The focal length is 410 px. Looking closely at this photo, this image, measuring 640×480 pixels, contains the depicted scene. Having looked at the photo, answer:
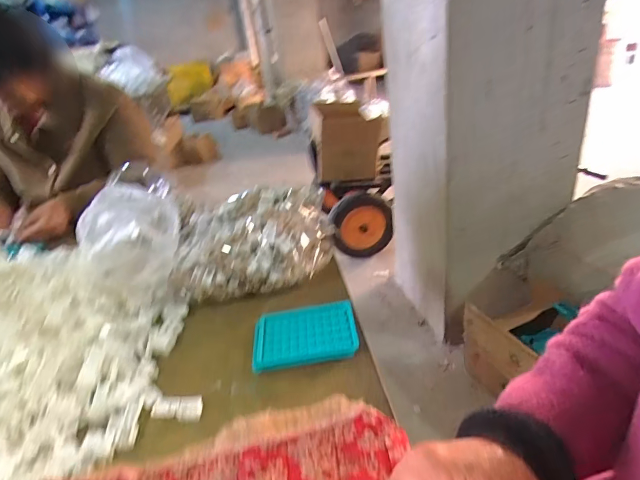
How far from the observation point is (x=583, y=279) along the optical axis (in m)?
1.030

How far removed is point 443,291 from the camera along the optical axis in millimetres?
1387

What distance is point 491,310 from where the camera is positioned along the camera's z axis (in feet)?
4.456

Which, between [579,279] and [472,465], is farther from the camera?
[579,279]

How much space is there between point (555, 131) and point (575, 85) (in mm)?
125

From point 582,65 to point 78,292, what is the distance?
1258 mm

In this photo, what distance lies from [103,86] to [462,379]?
4.394ft

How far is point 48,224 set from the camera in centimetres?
96.0

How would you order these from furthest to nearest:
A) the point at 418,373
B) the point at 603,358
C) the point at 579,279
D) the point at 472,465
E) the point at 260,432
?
1. the point at 418,373
2. the point at 579,279
3. the point at 260,432
4. the point at 603,358
5. the point at 472,465

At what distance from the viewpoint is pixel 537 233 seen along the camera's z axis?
1.243 m

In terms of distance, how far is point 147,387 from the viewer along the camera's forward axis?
50.6 cm

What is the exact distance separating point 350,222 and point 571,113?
3.053 ft

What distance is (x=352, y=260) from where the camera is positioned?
1930 millimetres

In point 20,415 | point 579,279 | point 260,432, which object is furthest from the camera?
point 579,279

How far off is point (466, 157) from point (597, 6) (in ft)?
1.511

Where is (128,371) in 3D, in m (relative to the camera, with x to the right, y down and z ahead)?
(-0.250, 0.171, 0.533)

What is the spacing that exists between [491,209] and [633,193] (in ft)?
1.195

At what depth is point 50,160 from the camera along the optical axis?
3.552ft

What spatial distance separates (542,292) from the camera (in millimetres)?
1178

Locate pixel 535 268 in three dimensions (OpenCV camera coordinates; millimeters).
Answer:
(665, 88, 1257)

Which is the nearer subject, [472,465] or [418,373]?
[472,465]

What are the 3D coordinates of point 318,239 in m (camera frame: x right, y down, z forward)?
(-0.003, -0.001, 0.686)

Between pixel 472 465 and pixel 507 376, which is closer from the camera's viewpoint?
pixel 472 465
